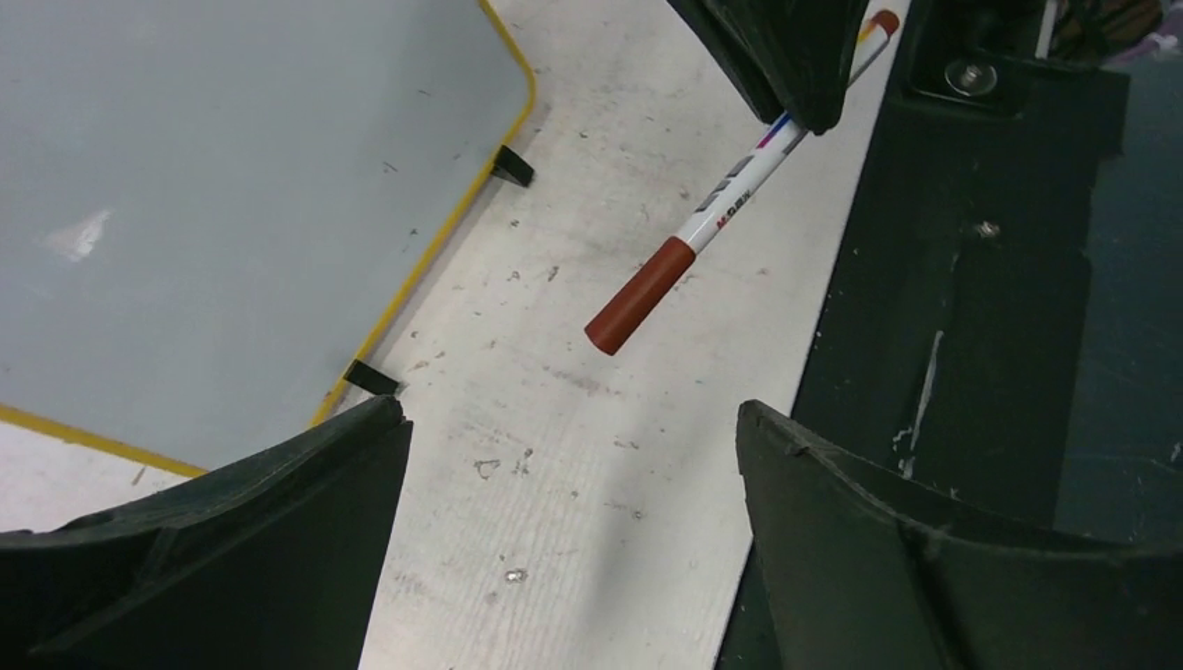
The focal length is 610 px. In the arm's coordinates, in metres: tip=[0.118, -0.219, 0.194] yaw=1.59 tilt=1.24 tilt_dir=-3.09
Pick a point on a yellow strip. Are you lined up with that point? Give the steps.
Yellow strip: at (145, 457)
Where the gripper would land if it went straight down: (613, 493)
Error right in the picture ~ -0.212 m
Error up in the picture ~ 0.009 m
Picture right, in the arm's axes = (cos(yaw), sin(yaw)) = (cos(1.59), sin(1.59)) = (-0.019, 1.000)
Picture up, in the arm's axes = (-sin(yaw), cos(yaw)) = (-1.000, -0.019)
Move = error right * picture right + error up * picture up = -0.212 * (-0.019, 1.000) + 0.009 * (-1.000, -0.019) = (-0.005, -0.212) m
Goal = tip + move = (0.118, -0.219) + (-0.005, -0.212) = (0.113, -0.431) m
Distance to move = sqrt((-0.005)**2 + (-0.212)**2) = 0.212 m
Lined up (within 0.02 m)? 0.212 >= 0.02, so no
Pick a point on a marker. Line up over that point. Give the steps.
Marker: at (629, 306)
Where the gripper would land if it went straight down: (613, 493)
Error right in the picture ~ 0.016 m
Error up in the picture ~ 0.038 m
Picture right, in the arm's axes = (cos(yaw), sin(yaw)) = (cos(1.59), sin(1.59)) = (-0.019, 1.000)
Picture up, in the arm's axes = (-sin(yaw), cos(yaw)) = (-1.000, -0.019)
Move = error right * picture right + error up * picture up = 0.016 * (-0.019, 1.000) + 0.038 * (-1.000, -0.019) = (-0.038, 0.015) m
Goal = tip + move = (0.118, -0.219) + (-0.038, 0.015) = (0.080, -0.204) m
Distance to move = sqrt((-0.038)**2 + 0.015**2) = 0.041 m
Lined up to begin with (within 0.02 m)? 0.041 >= 0.02, so no
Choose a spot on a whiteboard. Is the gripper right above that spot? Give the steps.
Whiteboard: at (249, 143)
Where the gripper would land if it went straight down: (613, 493)
Error right in the picture ~ -0.156 m
Error up in the picture ~ 0.142 m
Picture right, in the arm's axes = (cos(yaw), sin(yaw)) = (cos(1.59), sin(1.59)) = (-0.019, 1.000)
Picture up, in the arm's axes = (-sin(yaw), cos(yaw)) = (-1.000, -0.019)
Move = error right * picture right + error up * picture up = -0.156 * (-0.019, 1.000) + 0.142 * (-1.000, -0.019) = (-0.139, -0.159) m
Goal = tip + move = (0.118, -0.219) + (-0.139, -0.159) = (-0.021, -0.378) m
Distance to move = sqrt((-0.139)**2 + (-0.159)**2) = 0.211 m
Lined up (within 0.02 m)? 0.211 >= 0.02, so no
